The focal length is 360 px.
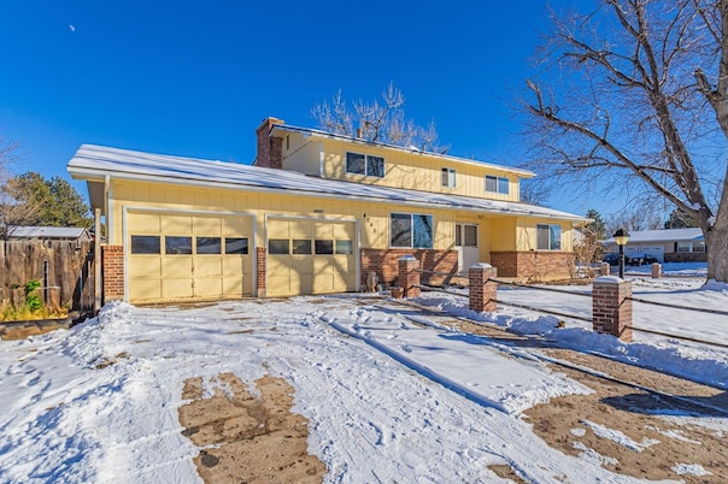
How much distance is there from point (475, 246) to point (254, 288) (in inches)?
404

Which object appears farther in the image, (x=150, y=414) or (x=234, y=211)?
(x=234, y=211)

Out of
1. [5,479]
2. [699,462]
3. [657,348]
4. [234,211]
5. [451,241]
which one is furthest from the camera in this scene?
[451,241]

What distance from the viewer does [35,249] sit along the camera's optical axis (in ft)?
22.5

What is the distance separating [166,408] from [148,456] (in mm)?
785

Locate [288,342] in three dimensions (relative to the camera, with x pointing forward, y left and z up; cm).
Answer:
(546, 117, -155)

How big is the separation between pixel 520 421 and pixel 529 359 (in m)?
1.96

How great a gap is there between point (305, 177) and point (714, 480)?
12289 millimetres

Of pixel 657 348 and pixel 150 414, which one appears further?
pixel 657 348

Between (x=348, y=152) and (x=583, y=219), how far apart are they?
12253mm

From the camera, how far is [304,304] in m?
8.96

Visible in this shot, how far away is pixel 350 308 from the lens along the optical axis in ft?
26.8

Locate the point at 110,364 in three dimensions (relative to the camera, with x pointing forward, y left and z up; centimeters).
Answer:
(431, 313, -151)

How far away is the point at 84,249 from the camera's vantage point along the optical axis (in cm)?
752

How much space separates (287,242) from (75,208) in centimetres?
2958

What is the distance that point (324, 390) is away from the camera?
12.2 ft

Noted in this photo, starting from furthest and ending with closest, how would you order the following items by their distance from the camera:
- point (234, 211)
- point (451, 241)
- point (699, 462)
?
point (451, 241) → point (234, 211) → point (699, 462)

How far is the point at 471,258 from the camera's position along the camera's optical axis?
16.0 m

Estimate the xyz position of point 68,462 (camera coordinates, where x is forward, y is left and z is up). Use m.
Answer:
(2.37, 2.01, -1.50)

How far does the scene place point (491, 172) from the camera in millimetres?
18233

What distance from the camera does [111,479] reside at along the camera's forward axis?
87.4 inches

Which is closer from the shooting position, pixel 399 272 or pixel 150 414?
pixel 150 414

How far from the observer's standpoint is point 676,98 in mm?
11510
